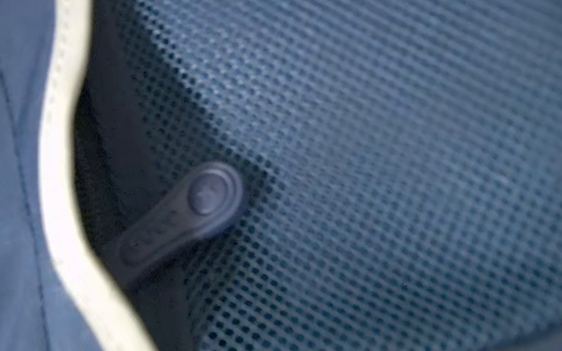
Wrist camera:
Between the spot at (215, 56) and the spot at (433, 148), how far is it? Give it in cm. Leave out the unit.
3.9
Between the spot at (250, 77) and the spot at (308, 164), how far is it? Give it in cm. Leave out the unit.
1.7
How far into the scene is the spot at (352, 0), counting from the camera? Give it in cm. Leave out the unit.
7.0
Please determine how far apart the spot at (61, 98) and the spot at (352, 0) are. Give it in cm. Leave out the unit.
5.2
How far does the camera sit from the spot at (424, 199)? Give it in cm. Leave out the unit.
7.0
